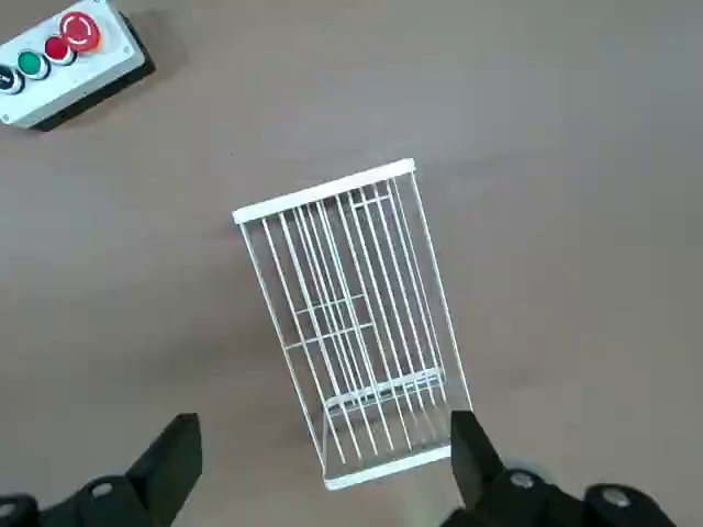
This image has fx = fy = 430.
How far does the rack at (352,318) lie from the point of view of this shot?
approximately 23.2 in
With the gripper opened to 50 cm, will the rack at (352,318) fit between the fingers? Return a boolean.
true
